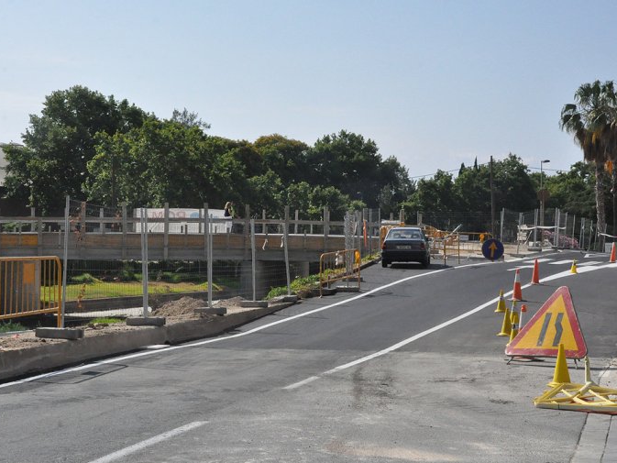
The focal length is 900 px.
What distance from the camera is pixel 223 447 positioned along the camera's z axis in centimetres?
764

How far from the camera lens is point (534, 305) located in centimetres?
2208

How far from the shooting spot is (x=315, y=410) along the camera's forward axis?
9.61 metres

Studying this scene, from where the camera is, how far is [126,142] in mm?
69463

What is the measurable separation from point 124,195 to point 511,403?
60580 mm

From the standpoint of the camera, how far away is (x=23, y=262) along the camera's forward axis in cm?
1590

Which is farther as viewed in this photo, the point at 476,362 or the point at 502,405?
the point at 476,362

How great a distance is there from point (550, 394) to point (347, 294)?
50.5 feet

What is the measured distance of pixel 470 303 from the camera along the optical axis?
74.8 feet

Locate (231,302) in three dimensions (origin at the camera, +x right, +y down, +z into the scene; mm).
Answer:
(-1889, 1732, 22186)

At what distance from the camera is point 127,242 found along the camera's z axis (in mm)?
41721

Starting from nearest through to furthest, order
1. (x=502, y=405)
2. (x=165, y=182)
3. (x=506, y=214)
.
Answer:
(x=502, y=405) → (x=506, y=214) → (x=165, y=182)

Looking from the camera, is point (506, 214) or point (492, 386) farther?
point (506, 214)

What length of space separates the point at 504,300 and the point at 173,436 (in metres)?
15.1

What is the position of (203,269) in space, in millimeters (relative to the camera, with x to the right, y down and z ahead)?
(-3312, 1192, 28677)

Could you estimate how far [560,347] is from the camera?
11353 millimetres

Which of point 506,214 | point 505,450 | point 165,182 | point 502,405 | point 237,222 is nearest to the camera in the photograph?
point 505,450

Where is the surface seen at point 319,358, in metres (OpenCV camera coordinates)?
(0.17, 2.00, 14.30)

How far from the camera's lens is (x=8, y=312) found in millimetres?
15515

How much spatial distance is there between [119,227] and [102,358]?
28062 mm

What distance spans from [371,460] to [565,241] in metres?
45.8

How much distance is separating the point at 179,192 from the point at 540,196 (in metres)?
26.0
